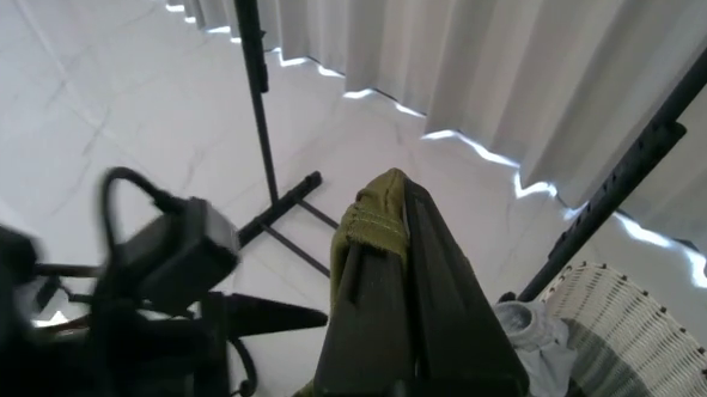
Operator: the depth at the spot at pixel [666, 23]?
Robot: 35.0 inches
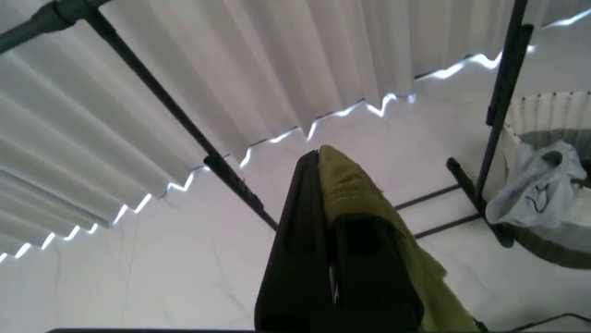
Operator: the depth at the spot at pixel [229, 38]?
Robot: 48.3 inches
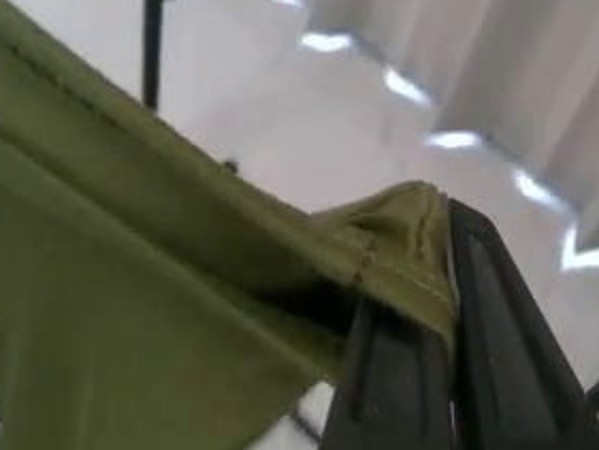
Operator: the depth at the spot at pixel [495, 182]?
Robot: 58.9 inches
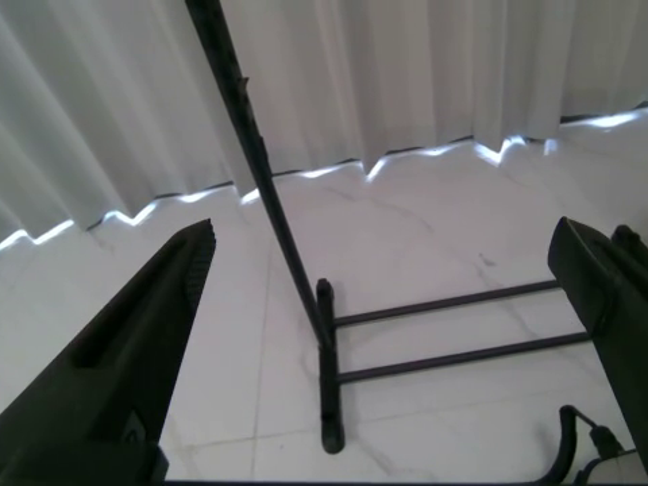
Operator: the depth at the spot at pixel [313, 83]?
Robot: 50.5 inches
